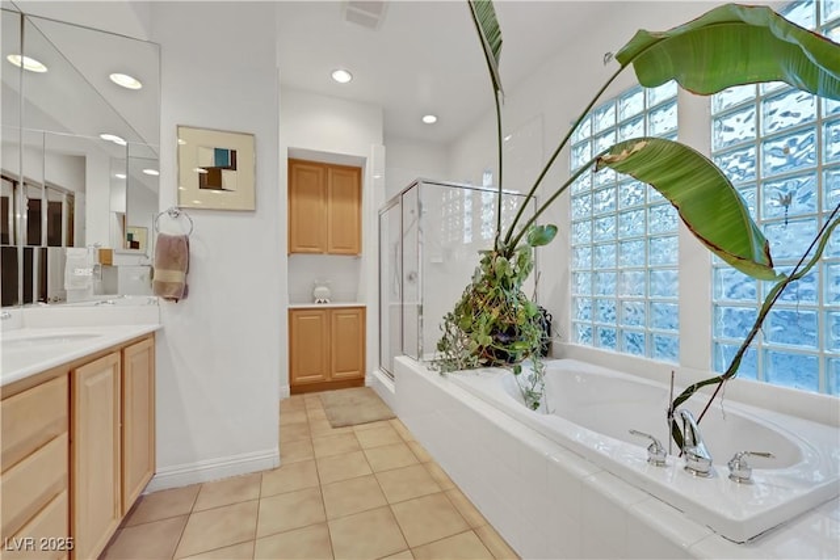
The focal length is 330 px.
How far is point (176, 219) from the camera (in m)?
1.751
